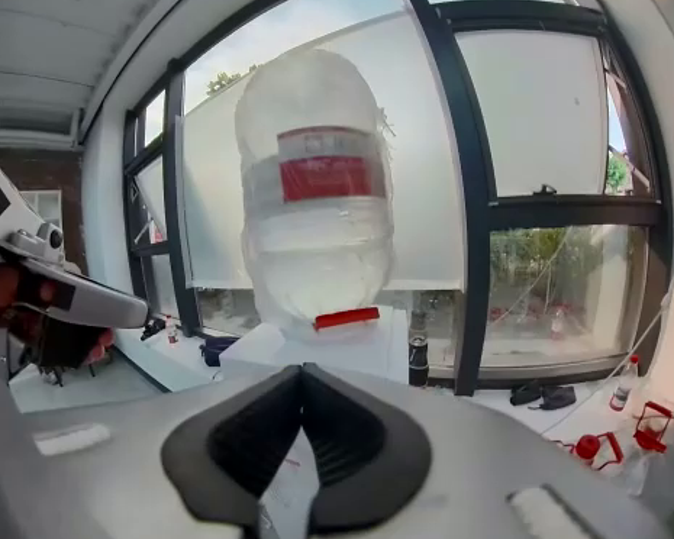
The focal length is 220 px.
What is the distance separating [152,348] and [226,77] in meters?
1.822

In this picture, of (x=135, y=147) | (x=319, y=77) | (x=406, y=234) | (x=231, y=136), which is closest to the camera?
(x=319, y=77)

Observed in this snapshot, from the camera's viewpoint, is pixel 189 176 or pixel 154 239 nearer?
pixel 189 176

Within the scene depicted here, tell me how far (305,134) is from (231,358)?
0.343m

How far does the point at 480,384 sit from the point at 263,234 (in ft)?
3.172

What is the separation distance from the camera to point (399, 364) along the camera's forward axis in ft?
0.943

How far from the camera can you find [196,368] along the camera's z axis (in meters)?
0.956

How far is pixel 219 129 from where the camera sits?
1.036 meters

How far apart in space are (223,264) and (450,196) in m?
1.203

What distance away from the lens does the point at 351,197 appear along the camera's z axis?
27.9 cm

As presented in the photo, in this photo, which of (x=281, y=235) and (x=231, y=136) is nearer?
(x=281, y=235)

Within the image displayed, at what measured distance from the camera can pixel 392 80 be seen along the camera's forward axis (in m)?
0.717

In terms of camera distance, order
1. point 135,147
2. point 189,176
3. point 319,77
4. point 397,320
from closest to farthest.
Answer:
point 319,77 < point 397,320 < point 189,176 < point 135,147

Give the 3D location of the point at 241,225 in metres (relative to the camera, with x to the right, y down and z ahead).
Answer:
(-0.518, -0.241, 1.101)

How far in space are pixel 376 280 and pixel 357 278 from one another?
0.130ft

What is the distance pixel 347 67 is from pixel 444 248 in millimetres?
690

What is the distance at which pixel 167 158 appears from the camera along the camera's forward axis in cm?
112.6

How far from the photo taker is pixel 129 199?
1454 millimetres

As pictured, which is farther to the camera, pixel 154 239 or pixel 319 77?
pixel 154 239

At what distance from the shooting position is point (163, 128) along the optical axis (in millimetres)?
1088

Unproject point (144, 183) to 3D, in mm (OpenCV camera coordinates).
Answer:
(-1717, -777, 1428)

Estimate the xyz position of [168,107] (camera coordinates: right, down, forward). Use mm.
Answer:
(-1160, -1163, 1043)

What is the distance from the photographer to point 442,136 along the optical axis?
71.0 centimetres
